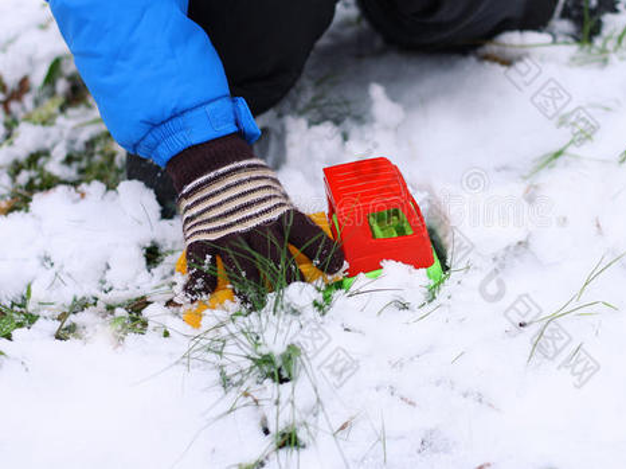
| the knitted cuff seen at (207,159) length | 6.5 cm |
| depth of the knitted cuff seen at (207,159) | 66.6 cm |
